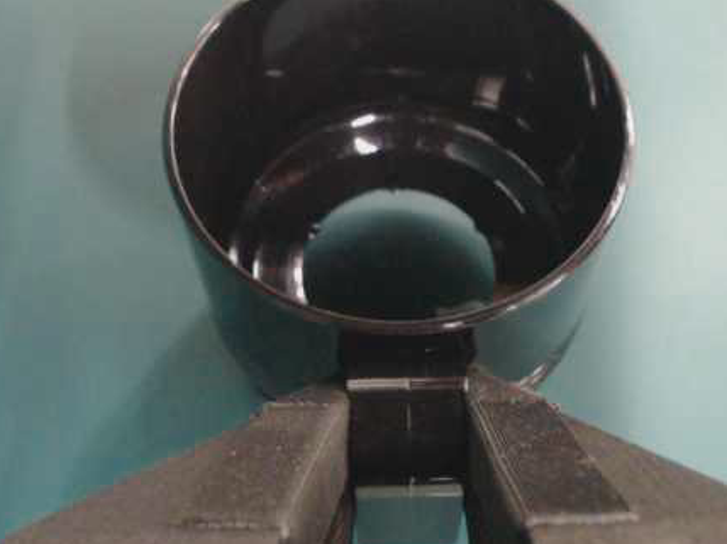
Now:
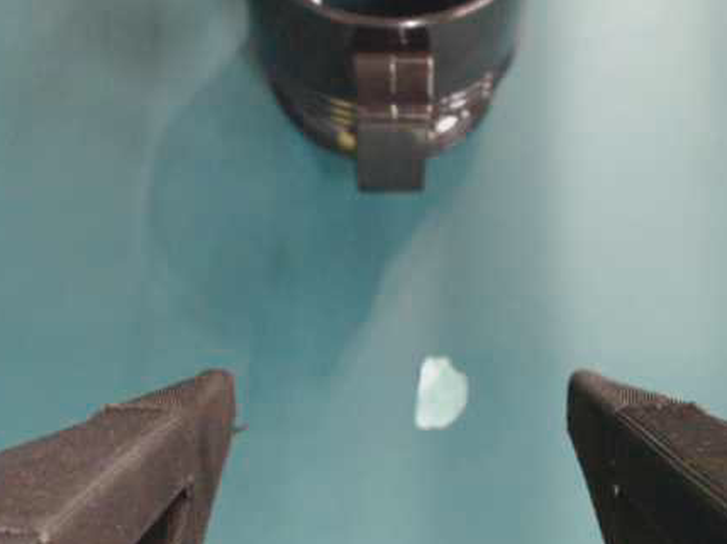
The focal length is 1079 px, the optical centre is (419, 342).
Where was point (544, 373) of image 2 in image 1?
out of view
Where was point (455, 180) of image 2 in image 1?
hidden
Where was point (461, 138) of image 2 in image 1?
hidden
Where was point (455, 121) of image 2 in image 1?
hidden
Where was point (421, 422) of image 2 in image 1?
out of view
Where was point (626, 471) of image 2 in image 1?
on the gripper
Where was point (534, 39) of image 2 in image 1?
[597, 269]
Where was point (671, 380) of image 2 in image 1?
out of view
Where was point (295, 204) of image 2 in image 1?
hidden
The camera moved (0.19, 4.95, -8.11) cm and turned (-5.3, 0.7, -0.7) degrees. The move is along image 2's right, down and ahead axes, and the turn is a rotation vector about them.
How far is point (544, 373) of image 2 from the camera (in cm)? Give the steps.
Same point in image 1: out of view, so can't triangulate
Depth by eye ≈ 26.8 cm
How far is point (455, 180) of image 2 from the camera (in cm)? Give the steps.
Same point in image 1: hidden, so can't triangulate
Depth by eye ≈ 28.4 cm
